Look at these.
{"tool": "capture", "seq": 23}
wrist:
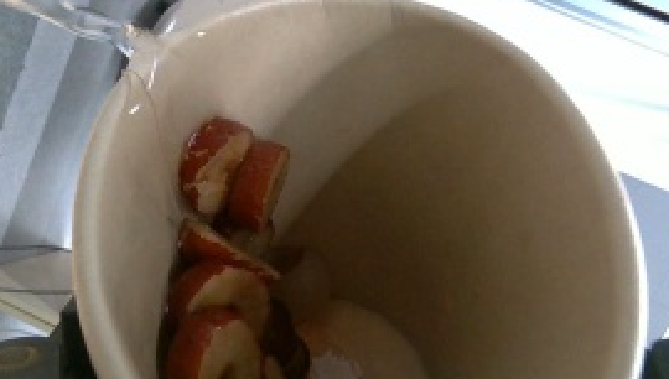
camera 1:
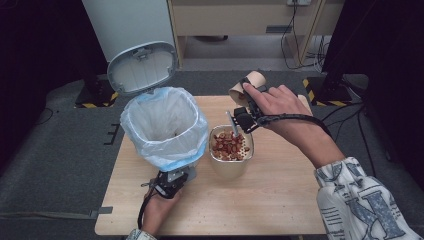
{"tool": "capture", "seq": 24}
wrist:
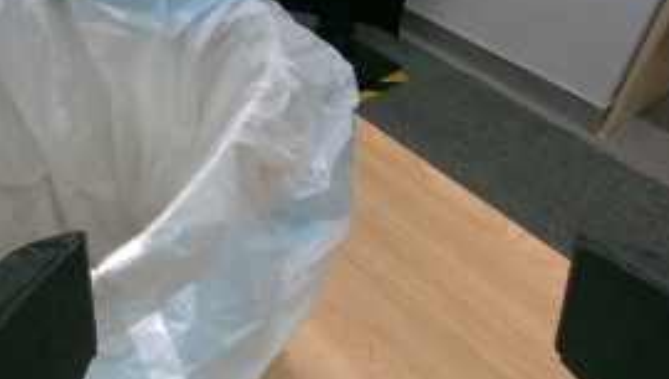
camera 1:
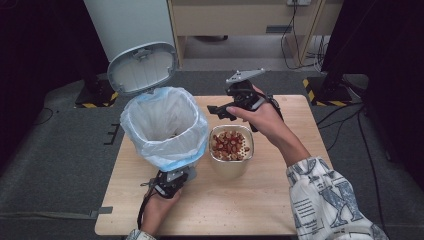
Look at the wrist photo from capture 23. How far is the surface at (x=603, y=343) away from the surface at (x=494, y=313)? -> 0.031 m.
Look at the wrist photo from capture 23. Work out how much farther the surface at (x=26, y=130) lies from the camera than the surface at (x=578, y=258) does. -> 1.384 m.
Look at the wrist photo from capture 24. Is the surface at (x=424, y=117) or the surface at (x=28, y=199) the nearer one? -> The surface at (x=28, y=199).
